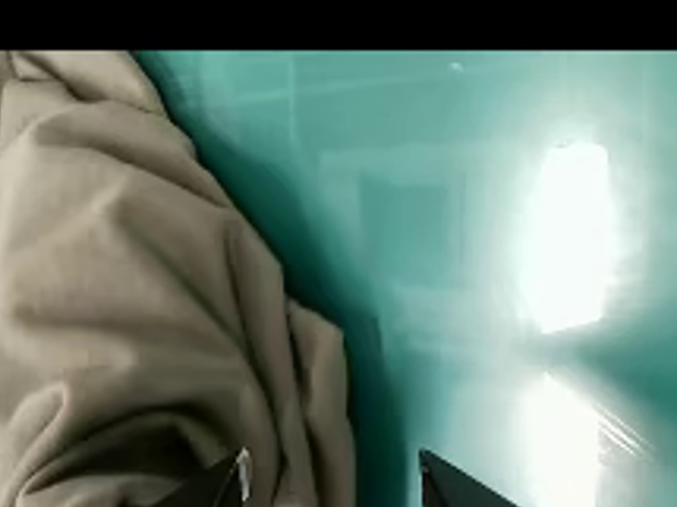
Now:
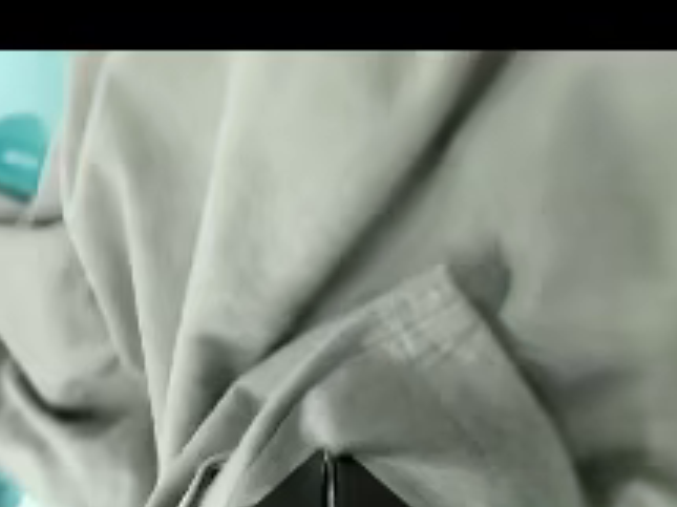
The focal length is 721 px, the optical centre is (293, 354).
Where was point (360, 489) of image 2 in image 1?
on the gripper
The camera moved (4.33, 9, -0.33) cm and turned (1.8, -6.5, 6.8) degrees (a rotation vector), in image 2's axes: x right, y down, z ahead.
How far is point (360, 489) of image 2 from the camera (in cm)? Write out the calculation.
Same point in image 1: it moves with the camera, so can't triangulate
Depth ≈ 16.6 cm
